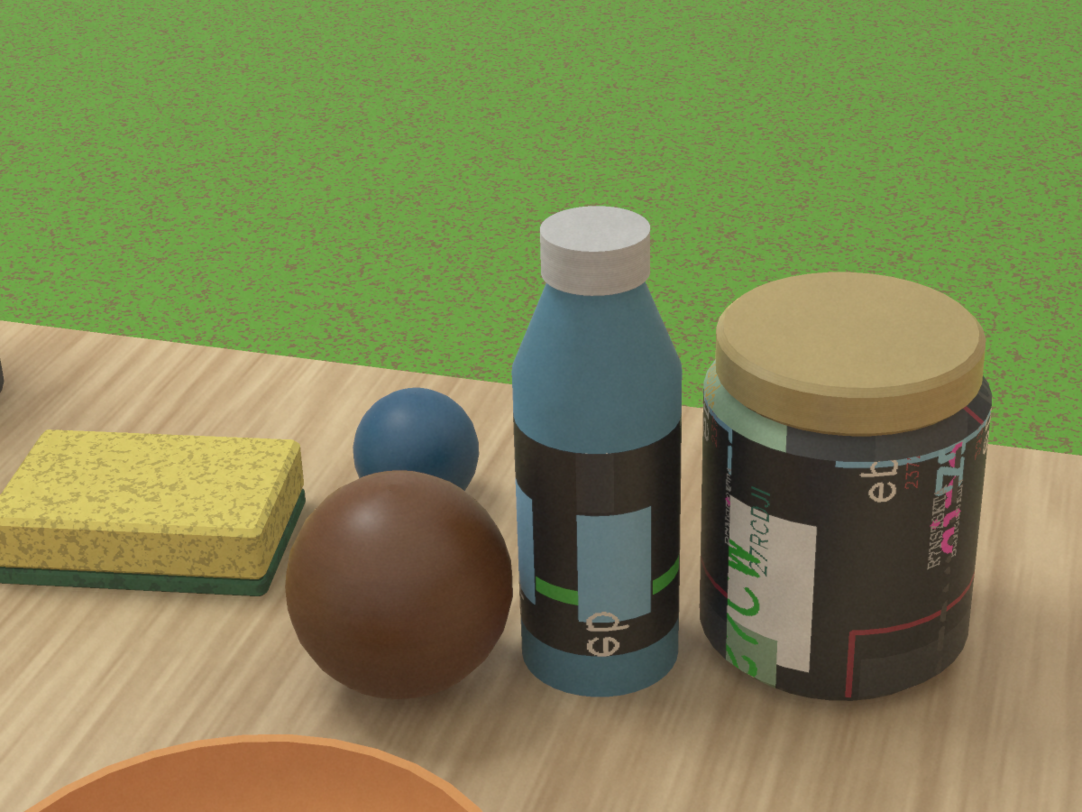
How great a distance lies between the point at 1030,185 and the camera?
2.657 metres

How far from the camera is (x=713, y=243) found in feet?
8.265

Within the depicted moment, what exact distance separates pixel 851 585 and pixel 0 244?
219.5 centimetres

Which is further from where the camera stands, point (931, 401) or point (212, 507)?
point (212, 507)

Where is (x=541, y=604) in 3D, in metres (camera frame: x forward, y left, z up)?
(0.569, 0.000, -0.058)

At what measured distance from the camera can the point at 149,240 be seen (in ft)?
8.432

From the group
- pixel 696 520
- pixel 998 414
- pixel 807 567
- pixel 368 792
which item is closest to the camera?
pixel 368 792

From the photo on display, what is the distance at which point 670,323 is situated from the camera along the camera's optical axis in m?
2.324

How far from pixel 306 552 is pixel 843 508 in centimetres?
15.1

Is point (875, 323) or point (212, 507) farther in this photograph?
point (212, 507)

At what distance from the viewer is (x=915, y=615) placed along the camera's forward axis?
555 mm

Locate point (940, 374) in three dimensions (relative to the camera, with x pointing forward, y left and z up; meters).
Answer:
(0.525, -0.108, 0.008)

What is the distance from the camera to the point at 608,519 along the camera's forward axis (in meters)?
0.546

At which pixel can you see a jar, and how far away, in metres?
[842, 484], 0.529 metres

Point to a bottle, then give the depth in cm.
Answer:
(598, 462), 53.7 cm

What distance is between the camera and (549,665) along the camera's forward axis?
57.8cm

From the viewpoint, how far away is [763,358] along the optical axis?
536 millimetres

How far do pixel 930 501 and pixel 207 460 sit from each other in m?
0.248

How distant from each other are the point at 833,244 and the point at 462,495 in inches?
78.57
